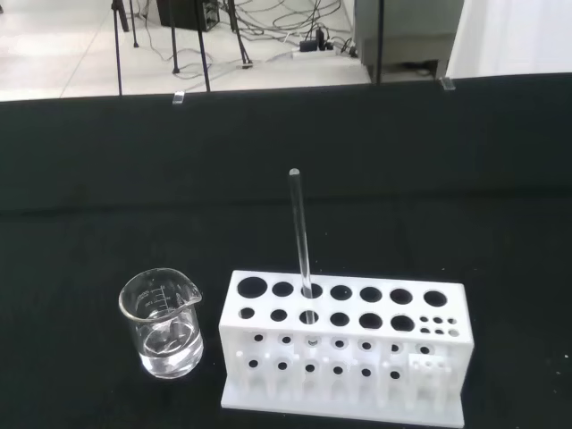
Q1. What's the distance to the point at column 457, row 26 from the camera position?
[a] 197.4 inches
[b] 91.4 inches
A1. b

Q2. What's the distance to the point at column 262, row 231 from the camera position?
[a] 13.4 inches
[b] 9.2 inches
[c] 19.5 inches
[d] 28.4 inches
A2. d

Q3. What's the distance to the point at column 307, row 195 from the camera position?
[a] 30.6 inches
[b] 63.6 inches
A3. a

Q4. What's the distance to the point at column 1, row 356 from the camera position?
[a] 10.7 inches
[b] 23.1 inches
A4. b

